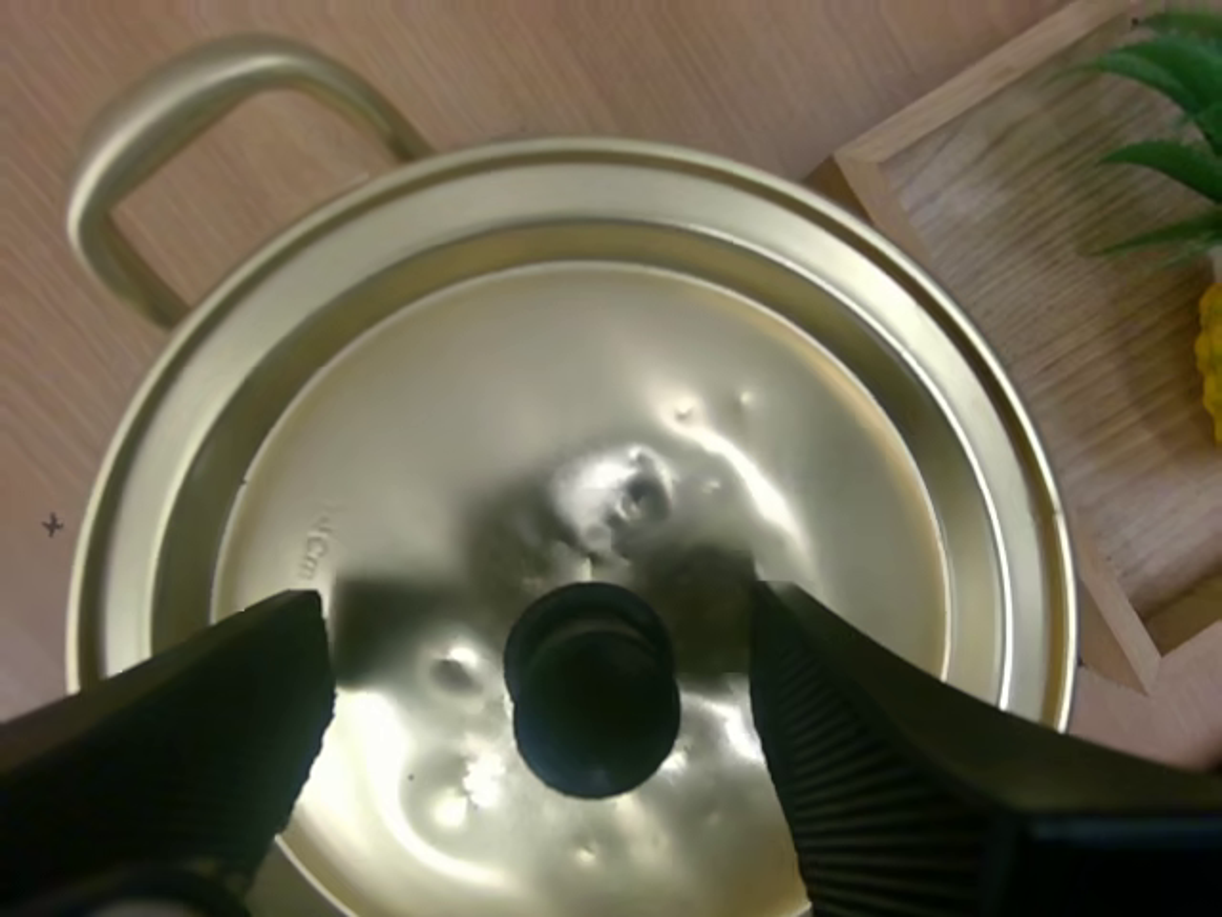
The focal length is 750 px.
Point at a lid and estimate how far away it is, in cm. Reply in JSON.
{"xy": [531, 367], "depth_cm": 12.8}
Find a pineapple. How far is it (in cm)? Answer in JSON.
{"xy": [1177, 58], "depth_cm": 15.5}
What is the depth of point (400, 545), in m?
0.126
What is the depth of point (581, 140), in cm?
12.0
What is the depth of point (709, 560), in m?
0.127
